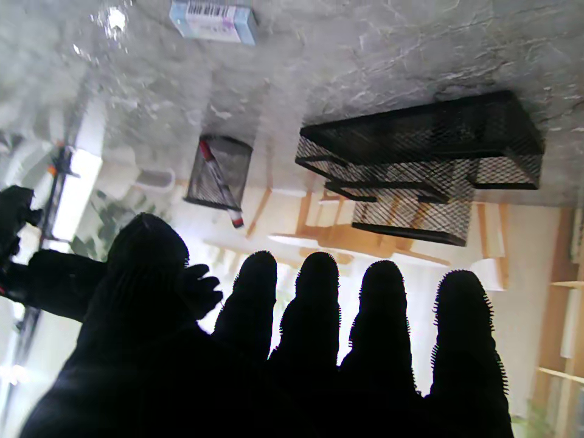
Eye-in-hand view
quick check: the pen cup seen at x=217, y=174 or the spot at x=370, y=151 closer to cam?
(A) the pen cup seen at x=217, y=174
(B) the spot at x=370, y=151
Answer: B
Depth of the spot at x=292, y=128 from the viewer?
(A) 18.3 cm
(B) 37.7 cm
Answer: B
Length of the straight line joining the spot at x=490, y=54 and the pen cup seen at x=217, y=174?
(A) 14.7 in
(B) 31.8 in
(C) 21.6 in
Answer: A
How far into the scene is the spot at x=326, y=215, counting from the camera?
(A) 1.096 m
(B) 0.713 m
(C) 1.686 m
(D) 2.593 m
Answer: B
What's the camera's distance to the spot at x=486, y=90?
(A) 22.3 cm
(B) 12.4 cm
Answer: A
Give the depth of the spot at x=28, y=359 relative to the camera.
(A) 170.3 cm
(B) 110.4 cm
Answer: B
